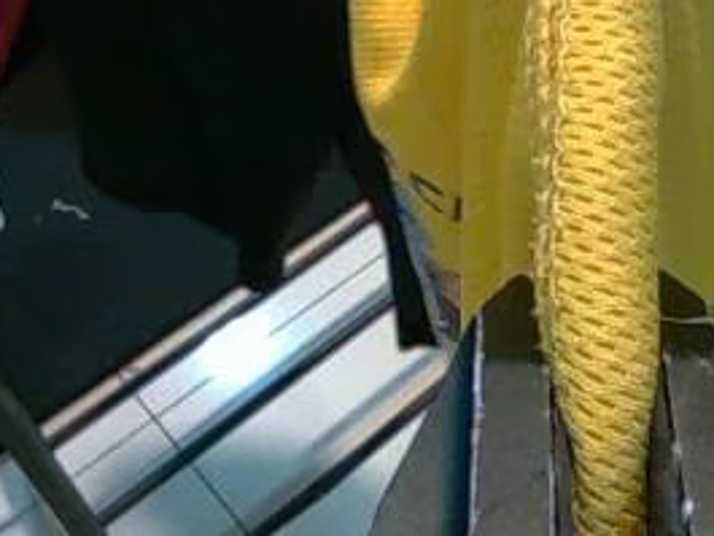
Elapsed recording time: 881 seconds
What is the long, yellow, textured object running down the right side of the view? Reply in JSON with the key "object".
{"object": "gripper finger"}
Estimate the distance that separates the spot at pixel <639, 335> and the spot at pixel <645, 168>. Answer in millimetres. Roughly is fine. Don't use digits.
thirteen millimetres
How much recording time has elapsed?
881 seconds
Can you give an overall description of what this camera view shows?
A yellow gripper with a textured finger fills the right side of the view. On the left, a large black item hangs in front of a dark surface. Below it is a pale, shiny tiled area crossed by diagonal dark bands, with a bright reflection on it.
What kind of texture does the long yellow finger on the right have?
It has a bumpy, woven-looking texture with rows of small slanted gaps.
